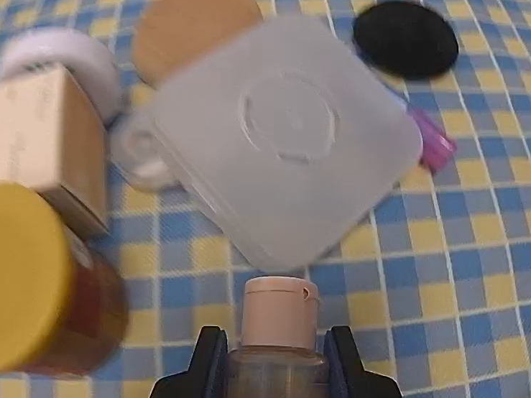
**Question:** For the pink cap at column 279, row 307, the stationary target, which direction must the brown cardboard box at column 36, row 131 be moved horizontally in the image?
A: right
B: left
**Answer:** A

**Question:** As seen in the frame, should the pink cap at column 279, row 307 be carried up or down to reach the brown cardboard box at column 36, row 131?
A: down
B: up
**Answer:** B

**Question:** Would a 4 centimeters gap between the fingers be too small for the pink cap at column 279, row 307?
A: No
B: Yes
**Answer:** A

